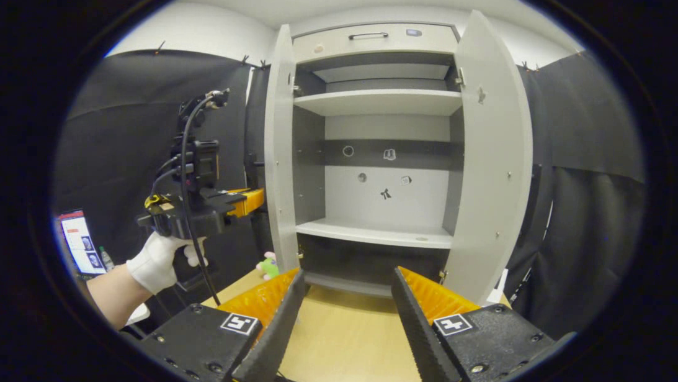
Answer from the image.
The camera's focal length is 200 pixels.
Q: If you stretched a string from the light wooden table at pixel (345, 340) straight to the small green toy at pixel (268, 267), how long would it be in inches? Just the number.
A: 19.5
Q: If you stretched a string from the spot at pixel (194, 276) straight to the spot at pixel (353, 336), how long would it be in inches? Just the number.
A: 40.2
Q: If you stretched a string from the spot at pixel (338, 322) straight to the spot at pixel (404, 187), how long would it be in inches? Just the number.
A: 26.0
Q: If you stretched a string from the spot at pixel (430, 239) straight to the spot at pixel (291, 75), how long would it be in inches? Just the number.
A: 27.7
Q: What's the range from the camera to the small green toy at pixel (268, 267) in inches? Just the number.
A: 31.7
Q: Could you figure out which of the spot at pixel (404, 187) and the spot at pixel (353, 336) is farther away?
A: spot at pixel (404, 187)
